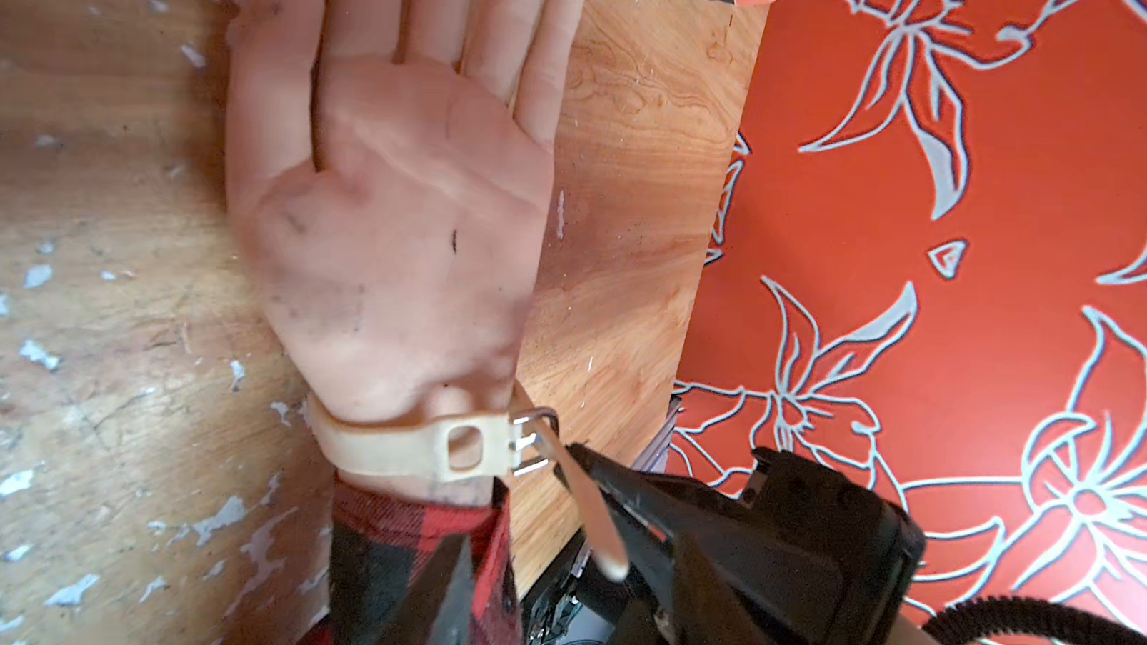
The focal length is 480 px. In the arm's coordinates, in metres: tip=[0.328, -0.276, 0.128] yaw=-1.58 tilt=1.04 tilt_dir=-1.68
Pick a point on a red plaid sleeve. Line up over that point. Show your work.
Red plaid sleeve: pixel (385, 538)
Going straight down, the gripper lands at: (325, 408)
Error right in the picture ~ -0.004 m
Error up in the picture ~ -0.035 m
Picture right, in the arm's axes = (cos(yaw), sin(yaw)) = (cos(-1.58), sin(-1.58)) = (-0.009, -1.000)
Picture up, in the arm's axes = (-sin(yaw), cos(yaw)) = (1.000, -0.009)
Move = error right * picture right + error up * picture up = -0.004 * (-0.009, -1.000) + (-0.035) * (1.000, -0.009) = (-0.035, 0.004) m
Goal = tip + move = (0.328, -0.276) + (-0.035, 0.004) = (0.293, -0.272) m
Length of the move = sqrt((-0.035)**2 + 0.004**2) = 0.035 m
Lined up already (within 0.02 m)? 0.035 >= 0.02, so no
